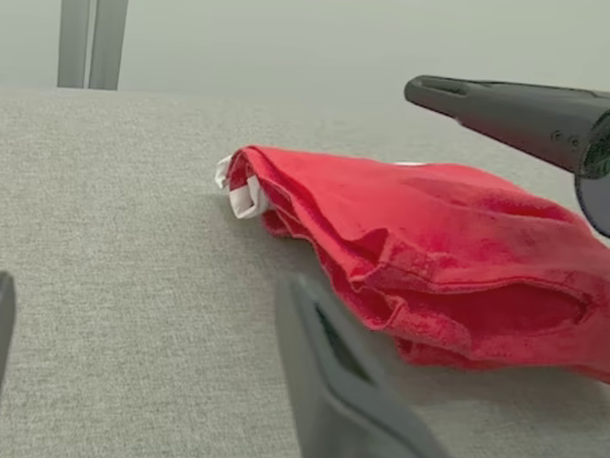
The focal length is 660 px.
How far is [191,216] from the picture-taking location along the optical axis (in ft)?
1.139

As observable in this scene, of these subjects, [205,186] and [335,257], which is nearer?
[335,257]

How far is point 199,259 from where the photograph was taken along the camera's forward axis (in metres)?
0.316

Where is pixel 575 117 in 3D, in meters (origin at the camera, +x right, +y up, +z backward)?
(0.095, 0.040, -0.272)

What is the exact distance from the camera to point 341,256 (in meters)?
0.281

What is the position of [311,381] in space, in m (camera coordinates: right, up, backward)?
(0.001, -0.022, -0.096)

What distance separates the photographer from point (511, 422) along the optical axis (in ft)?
0.962

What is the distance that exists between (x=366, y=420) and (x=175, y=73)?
80.0 centimetres

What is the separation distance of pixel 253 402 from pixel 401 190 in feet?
0.406

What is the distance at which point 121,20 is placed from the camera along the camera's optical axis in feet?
2.529

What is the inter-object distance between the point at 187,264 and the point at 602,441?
18.8 cm

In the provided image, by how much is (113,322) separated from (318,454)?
0.189 m

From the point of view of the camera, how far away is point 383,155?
48.2 centimetres

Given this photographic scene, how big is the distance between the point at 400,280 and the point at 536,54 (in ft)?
2.828

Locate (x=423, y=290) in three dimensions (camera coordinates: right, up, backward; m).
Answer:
(0.044, -0.024, -0.276)

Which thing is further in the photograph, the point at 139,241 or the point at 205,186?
the point at 205,186

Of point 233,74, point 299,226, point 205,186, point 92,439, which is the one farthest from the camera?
point 233,74

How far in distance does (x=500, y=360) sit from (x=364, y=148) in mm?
217

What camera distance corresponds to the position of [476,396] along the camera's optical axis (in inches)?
11.70

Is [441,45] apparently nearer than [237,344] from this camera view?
No

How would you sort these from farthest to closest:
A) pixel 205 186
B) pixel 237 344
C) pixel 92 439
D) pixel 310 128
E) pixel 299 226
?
pixel 310 128
pixel 205 186
pixel 299 226
pixel 237 344
pixel 92 439

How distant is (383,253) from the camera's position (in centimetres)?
27.5

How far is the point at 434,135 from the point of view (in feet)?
1.783
